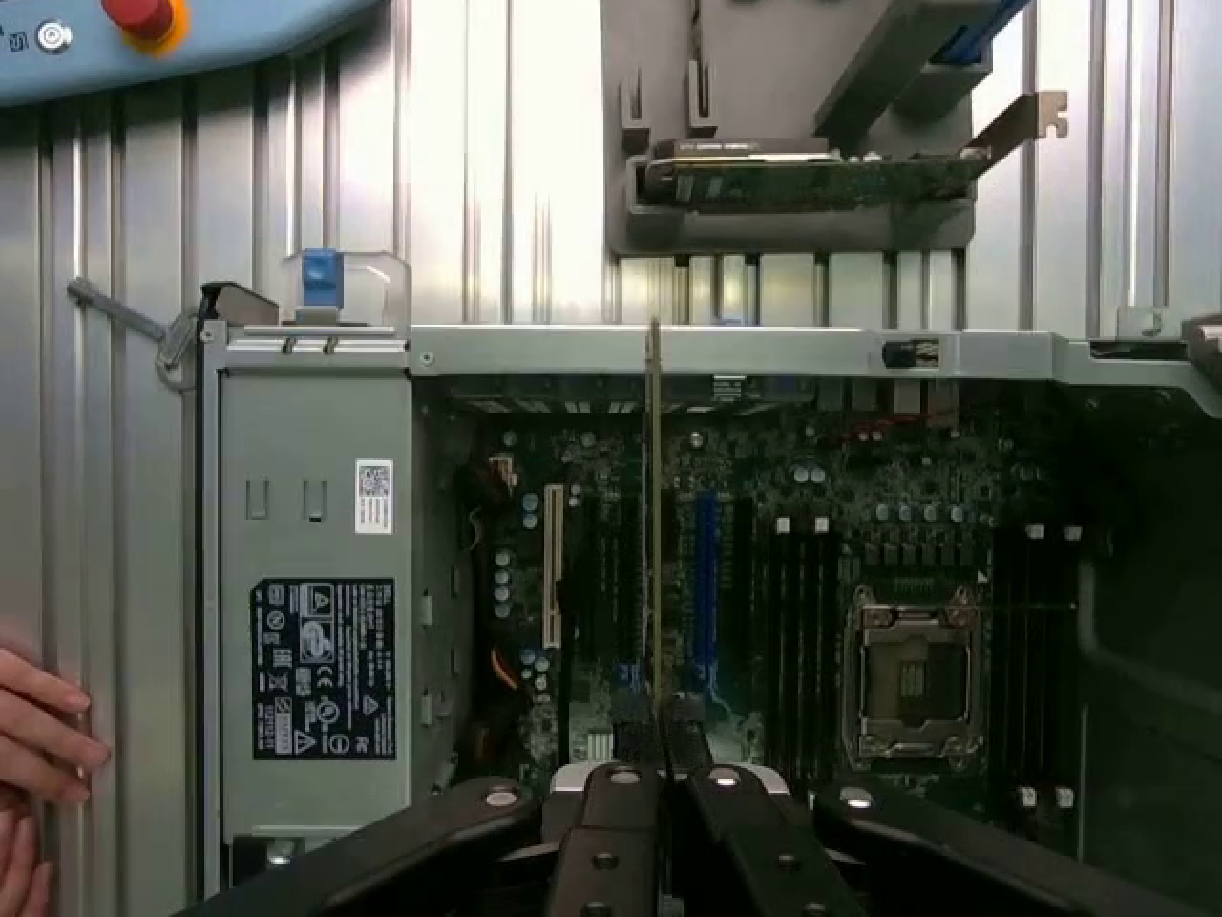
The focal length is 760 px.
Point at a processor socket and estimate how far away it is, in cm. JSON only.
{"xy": [913, 705], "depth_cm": 40.8}
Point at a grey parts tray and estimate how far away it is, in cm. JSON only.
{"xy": [825, 77], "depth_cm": 41.7}
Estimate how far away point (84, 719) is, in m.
0.422
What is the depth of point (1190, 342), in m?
0.276
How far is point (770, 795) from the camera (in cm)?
10.6
